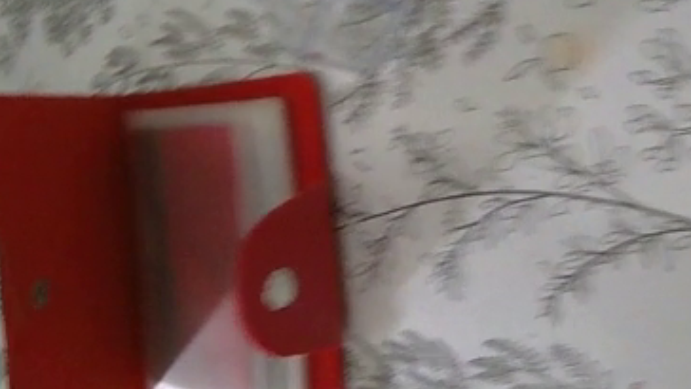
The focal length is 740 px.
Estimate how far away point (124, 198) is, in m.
0.25
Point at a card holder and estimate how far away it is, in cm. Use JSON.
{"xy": [63, 158], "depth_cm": 22.3}
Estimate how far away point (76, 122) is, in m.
0.23
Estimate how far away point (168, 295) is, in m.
0.24
